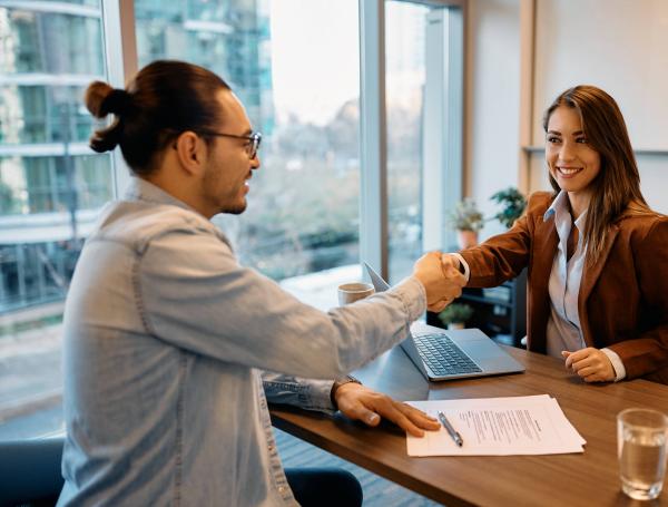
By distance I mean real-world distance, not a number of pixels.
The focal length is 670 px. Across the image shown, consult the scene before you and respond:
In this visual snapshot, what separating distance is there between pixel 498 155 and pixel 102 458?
3.16 meters

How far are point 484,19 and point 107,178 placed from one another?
7.42ft

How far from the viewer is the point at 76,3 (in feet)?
8.16

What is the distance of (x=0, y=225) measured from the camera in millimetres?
2438

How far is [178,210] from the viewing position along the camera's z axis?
108 centimetres

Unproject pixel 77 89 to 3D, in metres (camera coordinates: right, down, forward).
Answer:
(-0.98, -0.62, 2.56)

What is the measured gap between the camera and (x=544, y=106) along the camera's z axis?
365 cm

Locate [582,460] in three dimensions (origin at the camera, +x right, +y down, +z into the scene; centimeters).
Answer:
(41, 34, 110)

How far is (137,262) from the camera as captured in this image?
100 centimetres

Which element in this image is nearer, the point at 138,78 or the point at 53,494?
the point at 138,78

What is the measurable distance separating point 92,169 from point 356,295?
151 centimetres

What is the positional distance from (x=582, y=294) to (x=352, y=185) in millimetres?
2030

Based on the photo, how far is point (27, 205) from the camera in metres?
2.49

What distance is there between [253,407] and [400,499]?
1461mm

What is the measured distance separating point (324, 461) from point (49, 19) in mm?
1971

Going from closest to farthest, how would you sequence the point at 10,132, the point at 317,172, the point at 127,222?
the point at 127,222 → the point at 10,132 → the point at 317,172

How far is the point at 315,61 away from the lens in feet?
10.9

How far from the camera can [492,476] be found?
106 centimetres

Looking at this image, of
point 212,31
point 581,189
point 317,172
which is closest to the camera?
point 581,189

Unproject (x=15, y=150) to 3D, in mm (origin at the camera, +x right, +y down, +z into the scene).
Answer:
(-1152, -370, 2432)

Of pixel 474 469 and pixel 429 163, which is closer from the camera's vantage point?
pixel 474 469

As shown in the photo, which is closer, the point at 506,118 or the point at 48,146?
the point at 48,146

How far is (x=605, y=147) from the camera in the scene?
66.5 inches
